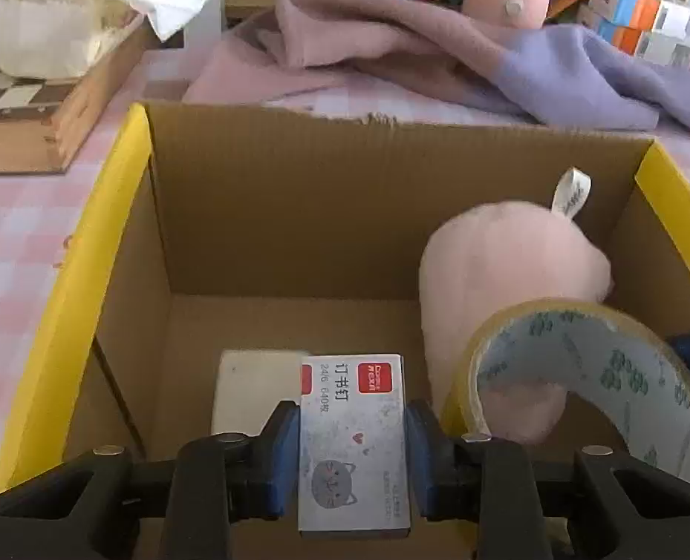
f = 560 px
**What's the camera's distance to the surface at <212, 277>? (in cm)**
27.7

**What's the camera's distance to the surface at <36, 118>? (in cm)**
31.9

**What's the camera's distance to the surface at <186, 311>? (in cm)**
28.0

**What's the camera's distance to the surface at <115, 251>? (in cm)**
17.5

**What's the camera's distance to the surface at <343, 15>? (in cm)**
42.7

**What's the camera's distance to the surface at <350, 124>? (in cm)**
21.7

